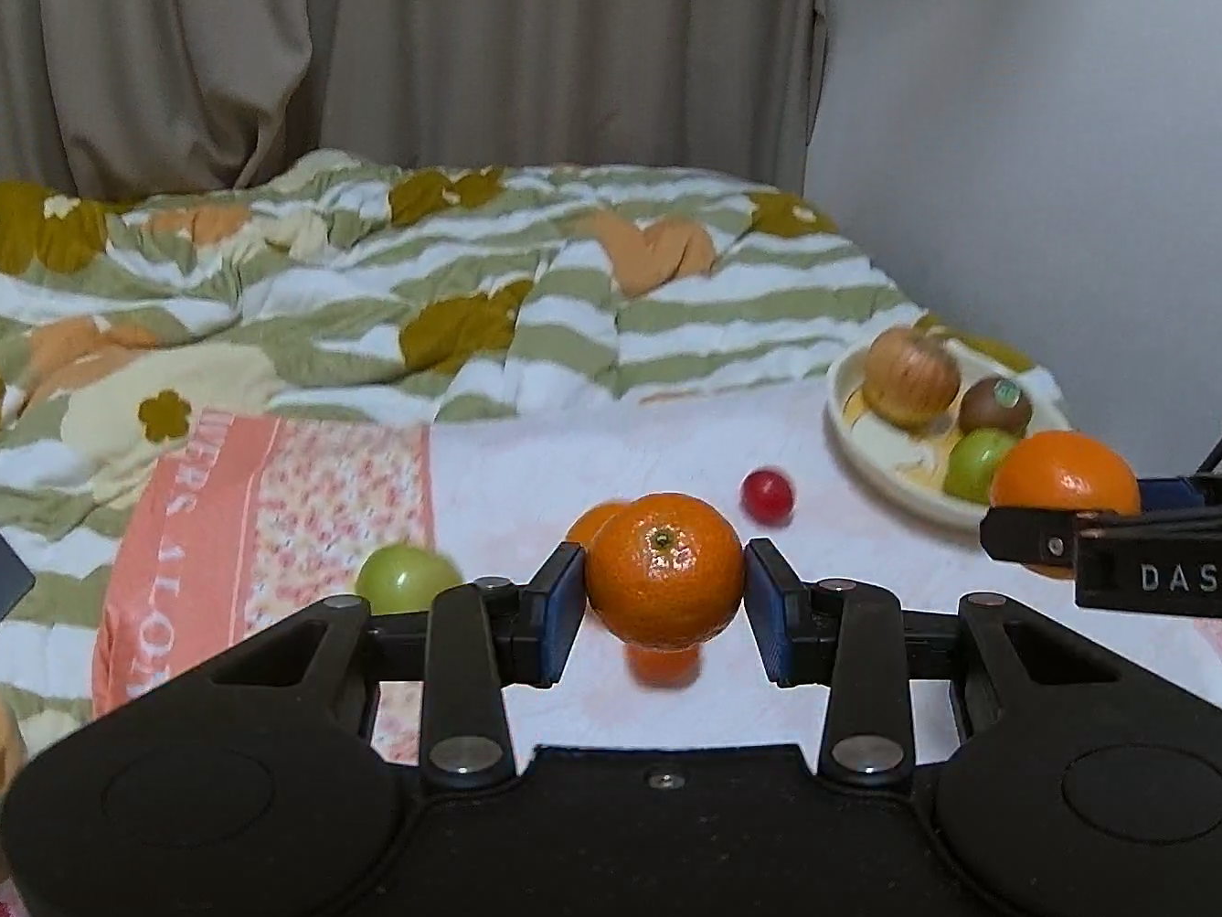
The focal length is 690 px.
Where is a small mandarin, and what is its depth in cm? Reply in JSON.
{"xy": [664, 569], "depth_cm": 13.4}
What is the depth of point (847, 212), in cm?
140.9
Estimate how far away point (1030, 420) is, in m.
0.472
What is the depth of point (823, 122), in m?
1.421
